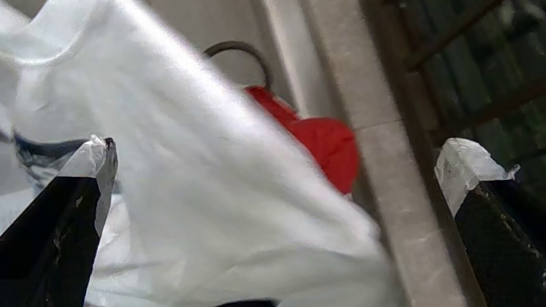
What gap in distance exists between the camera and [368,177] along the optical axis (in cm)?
70.4

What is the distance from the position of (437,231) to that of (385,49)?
31.2 cm

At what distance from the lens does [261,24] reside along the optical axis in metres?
1.02

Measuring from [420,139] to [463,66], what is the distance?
124mm

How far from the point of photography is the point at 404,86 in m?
0.71

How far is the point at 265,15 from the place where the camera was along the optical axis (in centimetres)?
98.3

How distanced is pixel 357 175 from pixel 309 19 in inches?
11.81

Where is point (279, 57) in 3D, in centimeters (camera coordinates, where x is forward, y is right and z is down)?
(95.6, 1.1, -21.3)

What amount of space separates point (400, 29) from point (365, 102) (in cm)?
13.5

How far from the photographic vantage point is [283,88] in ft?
3.17

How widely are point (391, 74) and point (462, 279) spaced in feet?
1.13

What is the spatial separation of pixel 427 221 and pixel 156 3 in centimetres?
74.9

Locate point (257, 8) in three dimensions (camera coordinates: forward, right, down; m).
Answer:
(1.018, -0.039, -0.342)

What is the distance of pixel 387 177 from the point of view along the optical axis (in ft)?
2.32

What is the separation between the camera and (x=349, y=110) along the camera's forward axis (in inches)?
28.77

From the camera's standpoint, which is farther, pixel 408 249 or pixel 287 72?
pixel 287 72

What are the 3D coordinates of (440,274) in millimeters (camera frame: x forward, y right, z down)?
(677, 258, 189)

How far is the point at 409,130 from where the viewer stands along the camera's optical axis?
72.0 cm

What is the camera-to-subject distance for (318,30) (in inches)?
30.09
